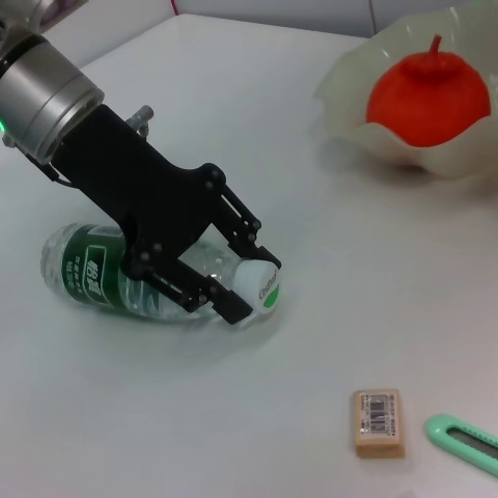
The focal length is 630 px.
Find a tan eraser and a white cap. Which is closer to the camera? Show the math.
Tan eraser: at (378, 415), depth ≈ 30.7 cm
White cap: at (256, 284), depth ≈ 37.4 cm
Comparison: 30.7 < 37.4
Answer: tan eraser
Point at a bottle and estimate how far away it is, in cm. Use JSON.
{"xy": [81, 258], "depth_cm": 42.0}
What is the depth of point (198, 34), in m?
0.886
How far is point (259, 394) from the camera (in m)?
0.355
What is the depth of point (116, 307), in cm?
42.2
